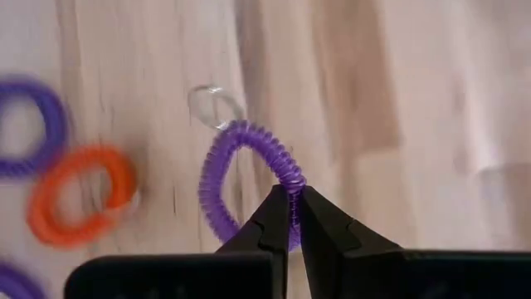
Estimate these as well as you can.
Hey, how wide's the orange keychain seen at x=63, y=236? Report lengths in cm. Roughly is fine. Number only.
6
I'd like the distance from the camera to the orange keychain seen at x=63, y=236. Report lengths in cm. Roughly is fine. Number only.
14
